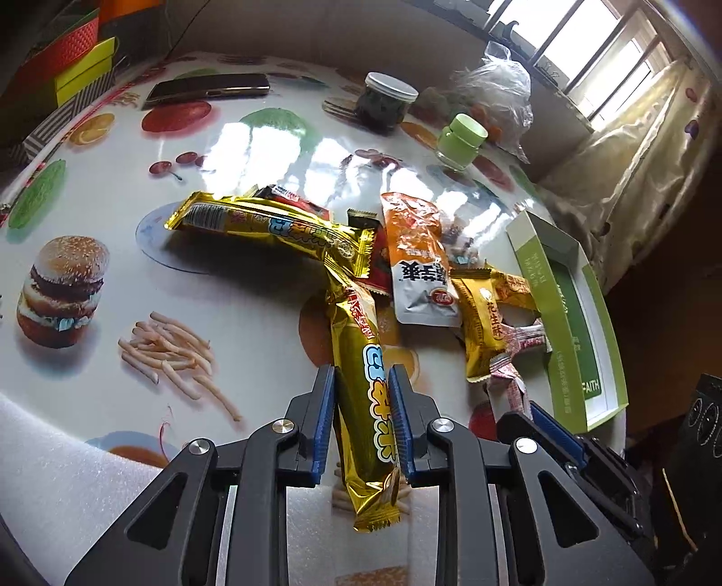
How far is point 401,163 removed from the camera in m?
0.27

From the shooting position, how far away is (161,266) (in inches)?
5.44

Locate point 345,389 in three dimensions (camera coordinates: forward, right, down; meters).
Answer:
(0.113, -0.005, 0.036)

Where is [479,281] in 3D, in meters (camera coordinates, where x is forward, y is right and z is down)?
(0.190, 0.089, -0.016)

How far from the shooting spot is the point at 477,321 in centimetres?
17.1

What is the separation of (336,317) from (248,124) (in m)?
0.23

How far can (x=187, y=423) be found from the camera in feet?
0.36

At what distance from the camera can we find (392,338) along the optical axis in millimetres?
173

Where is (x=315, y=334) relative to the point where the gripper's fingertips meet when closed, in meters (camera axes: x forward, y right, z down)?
(0.026, -0.025, -0.017)

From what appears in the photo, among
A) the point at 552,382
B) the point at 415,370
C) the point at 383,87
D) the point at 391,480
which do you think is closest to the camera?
the point at 391,480

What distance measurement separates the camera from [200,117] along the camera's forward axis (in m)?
0.21

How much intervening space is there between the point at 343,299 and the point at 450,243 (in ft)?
0.47

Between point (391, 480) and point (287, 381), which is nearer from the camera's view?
point (391, 480)

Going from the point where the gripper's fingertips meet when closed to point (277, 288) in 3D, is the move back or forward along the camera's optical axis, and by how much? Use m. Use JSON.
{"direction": "forward", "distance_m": 0.030}

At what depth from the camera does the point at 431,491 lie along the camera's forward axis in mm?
132

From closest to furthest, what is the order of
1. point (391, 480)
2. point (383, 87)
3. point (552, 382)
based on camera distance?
1. point (391, 480)
2. point (552, 382)
3. point (383, 87)

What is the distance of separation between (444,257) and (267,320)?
0.14 meters

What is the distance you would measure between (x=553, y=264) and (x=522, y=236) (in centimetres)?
8.9

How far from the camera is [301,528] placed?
0.10 metres

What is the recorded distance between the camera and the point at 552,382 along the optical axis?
0.21m

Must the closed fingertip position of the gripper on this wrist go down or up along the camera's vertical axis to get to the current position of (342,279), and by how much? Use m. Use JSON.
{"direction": "up", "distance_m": 0.047}

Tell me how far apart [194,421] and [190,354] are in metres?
0.04

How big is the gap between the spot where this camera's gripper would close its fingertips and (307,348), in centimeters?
3.7

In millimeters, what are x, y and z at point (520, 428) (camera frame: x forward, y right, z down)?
(113, 82, 63)

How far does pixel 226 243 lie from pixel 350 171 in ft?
0.45

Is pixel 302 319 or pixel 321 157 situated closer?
pixel 302 319

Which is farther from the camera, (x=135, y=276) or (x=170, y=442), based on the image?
(x=135, y=276)
